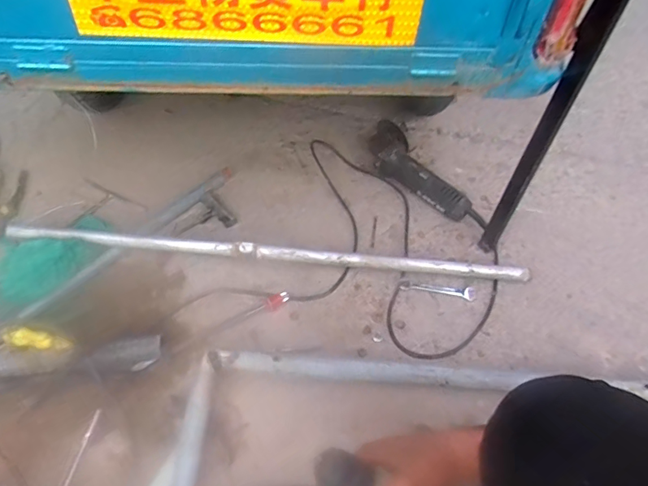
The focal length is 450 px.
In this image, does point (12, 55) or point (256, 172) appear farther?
point (256, 172)

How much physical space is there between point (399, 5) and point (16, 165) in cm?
86.3

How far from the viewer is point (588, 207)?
1.073 meters

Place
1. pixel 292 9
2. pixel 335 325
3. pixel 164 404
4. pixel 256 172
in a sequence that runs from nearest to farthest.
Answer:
pixel 292 9, pixel 164 404, pixel 335 325, pixel 256 172

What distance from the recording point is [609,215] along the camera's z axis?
106.0cm

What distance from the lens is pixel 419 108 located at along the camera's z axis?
1.164m

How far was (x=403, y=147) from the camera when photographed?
103.5 centimetres

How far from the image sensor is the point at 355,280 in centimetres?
86.3

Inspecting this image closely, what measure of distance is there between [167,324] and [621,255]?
92.8 cm

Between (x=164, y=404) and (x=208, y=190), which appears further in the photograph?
(x=208, y=190)

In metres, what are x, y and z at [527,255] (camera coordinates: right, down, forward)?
(0.418, 0.026, 0.929)

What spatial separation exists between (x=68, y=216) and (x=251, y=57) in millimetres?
563

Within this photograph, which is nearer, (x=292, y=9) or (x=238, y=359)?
(x=292, y=9)

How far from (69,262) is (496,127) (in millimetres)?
1090

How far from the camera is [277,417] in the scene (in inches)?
27.45

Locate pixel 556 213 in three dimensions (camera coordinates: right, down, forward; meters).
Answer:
(0.523, -0.065, 1.018)

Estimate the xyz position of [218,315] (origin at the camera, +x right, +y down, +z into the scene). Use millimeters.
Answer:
(-186, 129, 803)

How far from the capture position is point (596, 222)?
1042 millimetres

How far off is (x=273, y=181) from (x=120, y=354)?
0.503 m

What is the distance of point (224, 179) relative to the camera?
0.976m

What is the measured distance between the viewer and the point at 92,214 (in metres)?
0.908

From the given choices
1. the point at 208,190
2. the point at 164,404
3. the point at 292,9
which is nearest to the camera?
the point at 292,9

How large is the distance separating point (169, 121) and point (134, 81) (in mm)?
558
